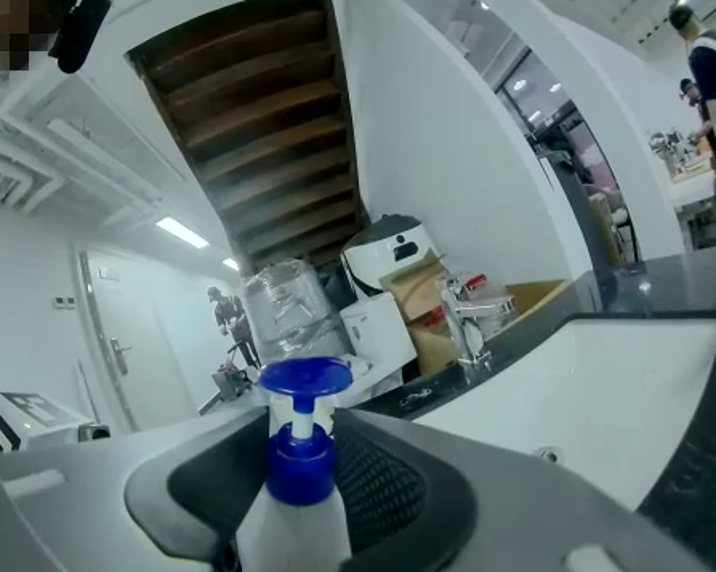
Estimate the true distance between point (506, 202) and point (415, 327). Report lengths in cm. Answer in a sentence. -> A string stretched from point (506, 202) to point (415, 327) would measure 68 centimetres.
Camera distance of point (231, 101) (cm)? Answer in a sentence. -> Point (231, 101) lies at roughly 123 centimetres from the camera.
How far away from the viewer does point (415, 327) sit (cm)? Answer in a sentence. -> Relative to the camera, point (415, 327) sits at a depth of 112 centimetres.
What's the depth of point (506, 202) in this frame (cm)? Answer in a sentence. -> Point (506, 202) appears at a camera distance of 98 centimetres.
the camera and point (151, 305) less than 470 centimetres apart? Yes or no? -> yes
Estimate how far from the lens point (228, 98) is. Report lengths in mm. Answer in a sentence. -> Point (228, 98) has a depth from the camera of 1200 millimetres.
